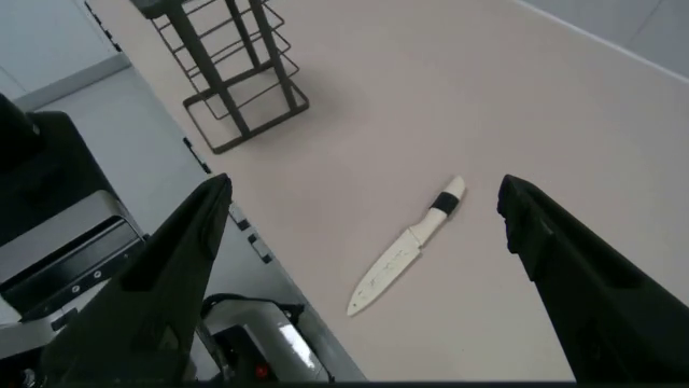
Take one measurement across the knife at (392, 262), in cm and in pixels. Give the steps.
Physical size ≈ 19.1 cm
Edges: (346, 312), (464, 186)
Size in pixels = √((464 − 346)² + (312 − 186)²) = 173 px
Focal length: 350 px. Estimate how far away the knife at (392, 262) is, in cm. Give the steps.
Depth = focal length × physical size / size in pixels = 350 × 19.1 / 173 = 38.6 cm
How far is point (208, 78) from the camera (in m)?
0.391
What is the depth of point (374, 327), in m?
0.349
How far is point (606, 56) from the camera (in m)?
0.475
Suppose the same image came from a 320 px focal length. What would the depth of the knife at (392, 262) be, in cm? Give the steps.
Depth = focal length × physical size / size in pixels = 320 × 19.1 / 173 = 35.3 cm
